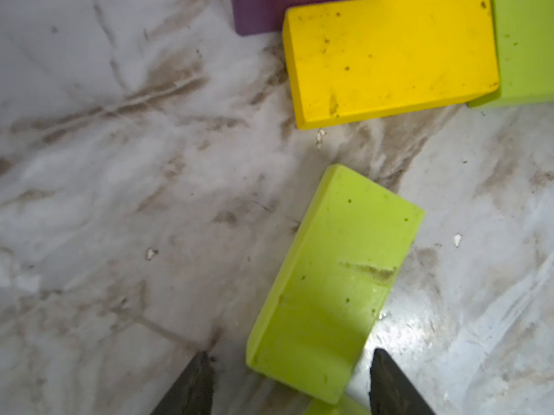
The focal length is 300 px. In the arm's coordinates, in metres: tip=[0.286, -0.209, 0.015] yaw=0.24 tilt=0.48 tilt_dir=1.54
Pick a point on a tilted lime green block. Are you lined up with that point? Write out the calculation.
Tilted lime green block: pixel (334, 284)
Spot straight below the gripper: (290, 366)
Gap right in the picture ≈ 0.012 m
Gap up in the picture ≈ 0.026 m
Picture right, in the arm's axes = (cos(yaw), sin(yaw)) = (cos(0.24), sin(0.24)) = (0.971, 0.238)
Picture up, in the arm's axes = (-sin(yaw), cos(yaw)) = (-0.238, 0.971)
Move = gap right × picture right + gap up × picture up = 0.012 × (0.971, 0.238) + 0.026 × (-0.238, 0.971) = (0.005, 0.028) m
New position = tip + move = (0.286, -0.209) + (0.005, 0.028) = (0.291, -0.181) m
Length of the move = √(0.005² + 0.028²) = 0.028 m
Lined up (within 0.02 m)? 0.028 ≥ 0.02, so no
